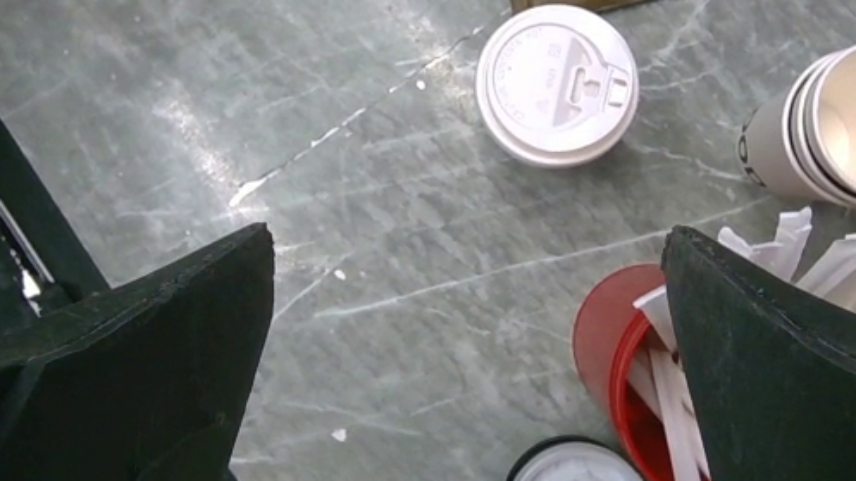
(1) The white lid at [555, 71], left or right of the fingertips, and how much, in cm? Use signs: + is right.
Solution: 4
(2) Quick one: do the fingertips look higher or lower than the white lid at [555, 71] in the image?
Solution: lower
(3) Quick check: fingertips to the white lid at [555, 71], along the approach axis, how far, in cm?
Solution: 19
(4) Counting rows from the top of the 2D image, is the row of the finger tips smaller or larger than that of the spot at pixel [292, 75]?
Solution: larger
